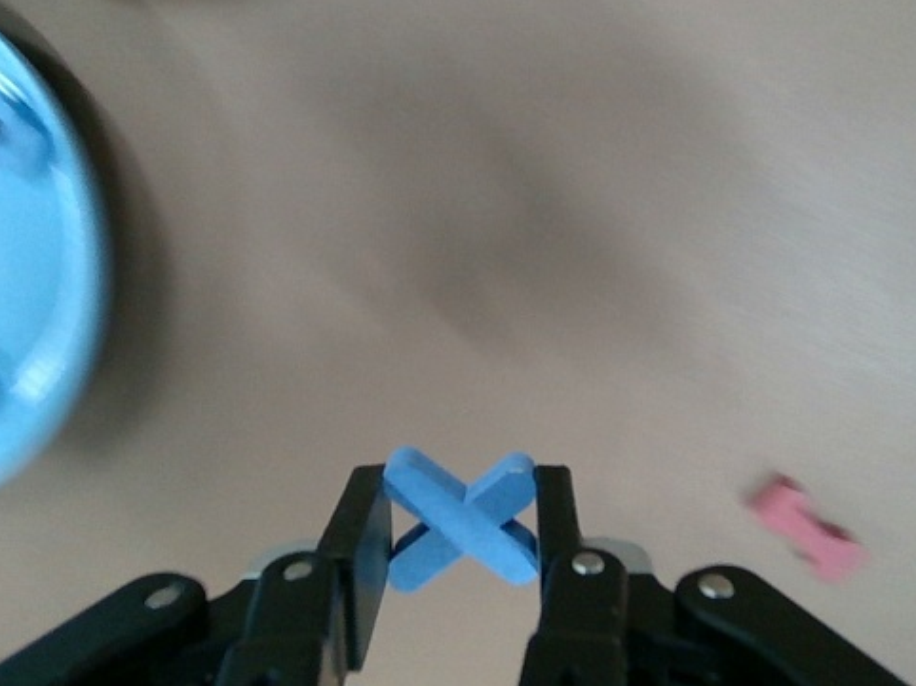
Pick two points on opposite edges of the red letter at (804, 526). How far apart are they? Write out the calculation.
Physical size ~ 4.0 cm
Edges: (758, 482), (850, 570)
Apparent size = sqrt((850 - 758)**2 + (570 - 482)**2) = 127 px
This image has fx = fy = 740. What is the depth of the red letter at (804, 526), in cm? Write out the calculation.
Distance from the camera = focal length * physical size / apparent size = 740 * 4.0 / 127 = 23.3 cm
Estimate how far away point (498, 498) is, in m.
0.15
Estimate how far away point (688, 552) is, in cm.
24.3
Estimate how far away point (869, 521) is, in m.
0.23
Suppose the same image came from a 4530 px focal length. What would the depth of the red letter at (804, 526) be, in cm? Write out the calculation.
Distance from the camera = focal length * physical size / apparent size = 4530 * 4.0 / 127 = 142.7 cm
